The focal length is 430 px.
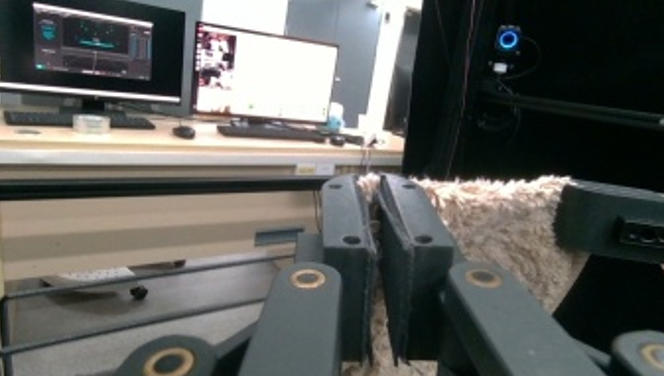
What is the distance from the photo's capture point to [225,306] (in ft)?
5.75

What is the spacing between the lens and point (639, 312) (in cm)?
122.3

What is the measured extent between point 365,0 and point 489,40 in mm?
4638

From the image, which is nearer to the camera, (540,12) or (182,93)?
(540,12)

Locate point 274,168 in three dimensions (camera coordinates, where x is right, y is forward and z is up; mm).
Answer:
(-212, 1574, 73)

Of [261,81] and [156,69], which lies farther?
[261,81]

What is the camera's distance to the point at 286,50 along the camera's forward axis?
182.7cm

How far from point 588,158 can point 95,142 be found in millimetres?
1482

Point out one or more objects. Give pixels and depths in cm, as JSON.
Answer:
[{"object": "towel", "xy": [497, 225], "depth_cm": 15.7}]

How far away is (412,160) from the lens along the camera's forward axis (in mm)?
1579

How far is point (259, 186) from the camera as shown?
1.20 meters

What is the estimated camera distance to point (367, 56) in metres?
5.97

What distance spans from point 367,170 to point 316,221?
307 millimetres

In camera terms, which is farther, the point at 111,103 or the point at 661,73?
the point at 111,103

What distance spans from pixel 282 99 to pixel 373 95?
4454 millimetres

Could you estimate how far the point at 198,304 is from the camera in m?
1.83

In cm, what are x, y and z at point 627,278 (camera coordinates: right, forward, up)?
(85.6, 124.8, -26.3)

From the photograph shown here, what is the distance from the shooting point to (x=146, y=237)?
55.89 inches
